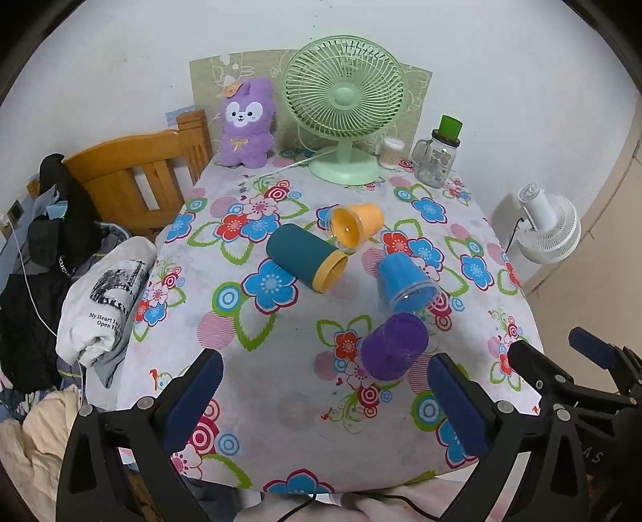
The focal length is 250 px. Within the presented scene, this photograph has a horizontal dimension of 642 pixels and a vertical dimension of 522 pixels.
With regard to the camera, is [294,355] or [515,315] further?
[515,315]

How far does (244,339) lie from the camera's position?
30.9 centimetres

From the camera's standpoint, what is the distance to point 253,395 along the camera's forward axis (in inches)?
10.57

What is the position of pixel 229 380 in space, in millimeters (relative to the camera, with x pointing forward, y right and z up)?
(276, -117, -126)

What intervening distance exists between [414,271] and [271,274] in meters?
0.208

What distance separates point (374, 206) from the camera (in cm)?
39.9

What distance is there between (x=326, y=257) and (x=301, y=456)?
253 millimetres

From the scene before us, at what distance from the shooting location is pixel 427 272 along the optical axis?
396mm

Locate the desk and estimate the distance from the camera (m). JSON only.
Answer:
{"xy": [280, 354], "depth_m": 0.302}

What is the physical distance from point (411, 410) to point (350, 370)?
97 millimetres

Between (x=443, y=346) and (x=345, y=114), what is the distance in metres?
0.408

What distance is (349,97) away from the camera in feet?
1.056

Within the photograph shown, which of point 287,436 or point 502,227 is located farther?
point 502,227

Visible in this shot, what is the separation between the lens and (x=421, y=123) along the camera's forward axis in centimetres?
54.3

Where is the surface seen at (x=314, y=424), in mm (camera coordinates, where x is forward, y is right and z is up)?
(255, -10, -170)

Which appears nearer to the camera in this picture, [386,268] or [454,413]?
[454,413]

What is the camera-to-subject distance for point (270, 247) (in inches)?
13.87

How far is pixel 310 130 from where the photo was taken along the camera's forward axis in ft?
1.360
